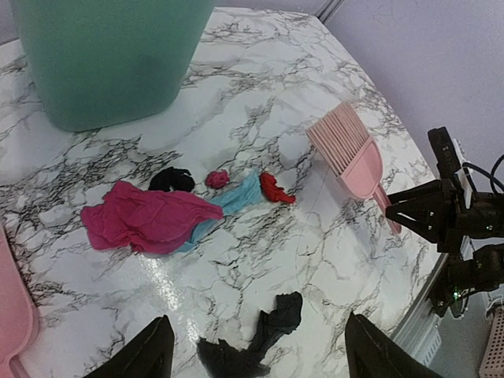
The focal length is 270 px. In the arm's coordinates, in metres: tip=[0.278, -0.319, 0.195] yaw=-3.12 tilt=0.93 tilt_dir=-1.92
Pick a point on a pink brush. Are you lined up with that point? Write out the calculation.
Pink brush: at (340, 137)
Where the gripper would land if it went straight down: (183, 313)
Offset right in the picture ≈ 0.152 m
Offset up in the picture ≈ 0.195 m
Picture right, in the arm's axes = (cos(yaw), sin(yaw)) = (cos(-3.12), sin(-3.12)) = (-1.000, -0.022)
Picture up, in the arm's axes = (-sin(yaw), cos(yaw)) = (0.022, -1.000)
Move = offset right × picture right + offset up × picture up = 0.152 × (-1.000, -0.022) + 0.195 × (0.022, -1.000) = (-0.148, -0.198) m
New position = tip + move = (0.278, -0.319) + (-0.148, -0.198) = (0.130, -0.517) m
Length of the move = √((-0.148)² + (-0.198)²) = 0.247 m
Lined up (within 0.02 m)? 0.247 ≥ 0.02, so no
